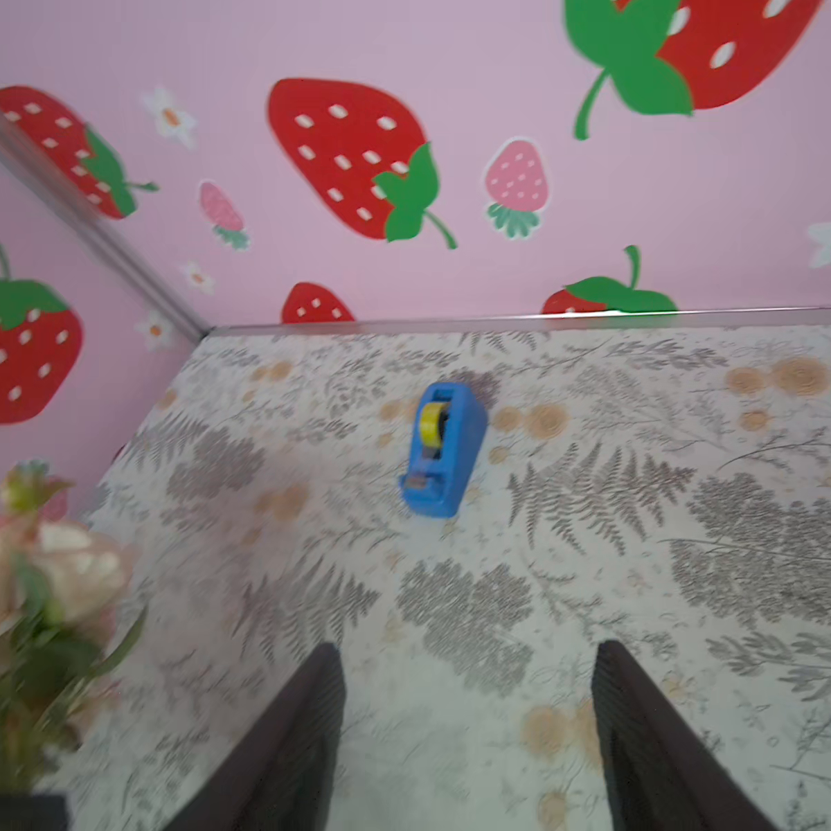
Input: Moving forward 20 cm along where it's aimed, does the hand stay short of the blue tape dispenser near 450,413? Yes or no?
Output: Yes.
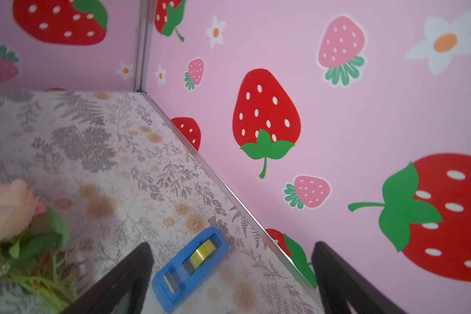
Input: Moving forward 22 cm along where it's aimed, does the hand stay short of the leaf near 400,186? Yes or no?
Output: No.
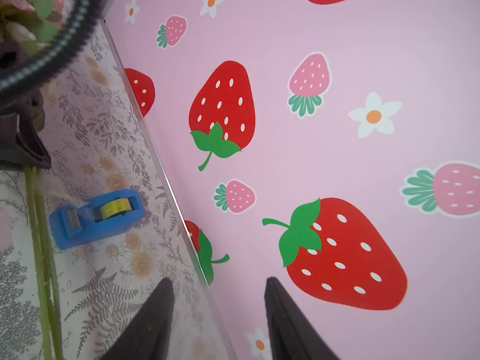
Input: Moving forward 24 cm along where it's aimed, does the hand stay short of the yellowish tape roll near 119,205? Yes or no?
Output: No.
